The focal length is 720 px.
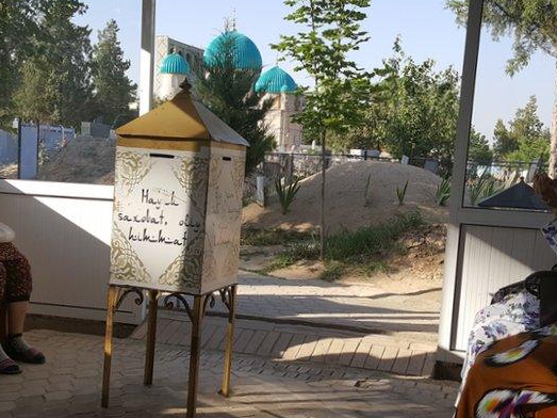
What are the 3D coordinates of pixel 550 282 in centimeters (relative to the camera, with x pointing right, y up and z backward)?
(117, -31, -313)

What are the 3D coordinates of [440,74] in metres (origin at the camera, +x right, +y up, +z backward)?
(3.79, 3.15, -17.04)

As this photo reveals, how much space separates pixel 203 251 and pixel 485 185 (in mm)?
1930

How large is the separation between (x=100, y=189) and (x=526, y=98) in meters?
2.93

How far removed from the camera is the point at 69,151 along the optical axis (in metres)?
5.33

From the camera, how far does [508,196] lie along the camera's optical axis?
437cm

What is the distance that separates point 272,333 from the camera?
5213mm

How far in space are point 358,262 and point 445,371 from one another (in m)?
7.48

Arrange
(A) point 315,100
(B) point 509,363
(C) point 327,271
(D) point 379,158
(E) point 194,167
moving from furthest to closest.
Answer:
1. (D) point 379,158
2. (A) point 315,100
3. (C) point 327,271
4. (E) point 194,167
5. (B) point 509,363

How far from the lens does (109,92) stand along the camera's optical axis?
532cm

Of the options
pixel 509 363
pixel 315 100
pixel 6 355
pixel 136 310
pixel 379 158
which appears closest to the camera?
pixel 509 363

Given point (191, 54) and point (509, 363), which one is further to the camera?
point (191, 54)

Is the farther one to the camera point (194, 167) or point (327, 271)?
point (327, 271)

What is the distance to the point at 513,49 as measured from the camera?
4.36 m

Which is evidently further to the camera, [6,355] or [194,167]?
[6,355]

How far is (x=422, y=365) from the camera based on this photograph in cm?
469

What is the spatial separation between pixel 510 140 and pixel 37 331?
3.54 meters

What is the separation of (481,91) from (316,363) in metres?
2.02

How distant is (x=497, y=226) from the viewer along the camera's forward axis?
14.4ft

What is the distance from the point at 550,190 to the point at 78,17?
12.7 ft

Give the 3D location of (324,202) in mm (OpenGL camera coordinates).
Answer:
(891, 134, -14129)

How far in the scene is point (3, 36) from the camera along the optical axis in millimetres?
5464

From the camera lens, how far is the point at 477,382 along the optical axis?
8.06 feet
